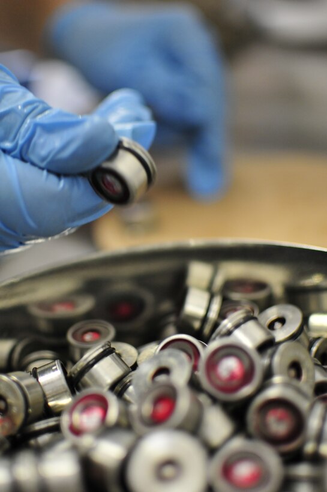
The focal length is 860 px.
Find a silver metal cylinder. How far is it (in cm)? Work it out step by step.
Location: (279, 414)
Endpoints: (277, 450), (282, 377)
Size in the image = sqrt((282 - 277)^2 + (450 - 377)^2) = 73 px
Actual size: about 2.1 cm
Depth = focal length * actual size / size in the image = 860 * 2.1 / 73 = 24.7 cm
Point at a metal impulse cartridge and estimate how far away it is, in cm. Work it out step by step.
Location: (124, 174)
Endpoints: (101, 197), (147, 152)
Size in the image = sqrt((147 - 101)^2 + (197 - 152)^2) = 64 px
Actual size: about 2.2 cm
Depth = focal length * actual size / size in the image = 860 * 2.2 / 64 = 29.6 cm
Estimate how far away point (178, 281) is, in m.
0.30
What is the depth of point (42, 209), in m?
0.30
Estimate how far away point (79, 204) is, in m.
0.30
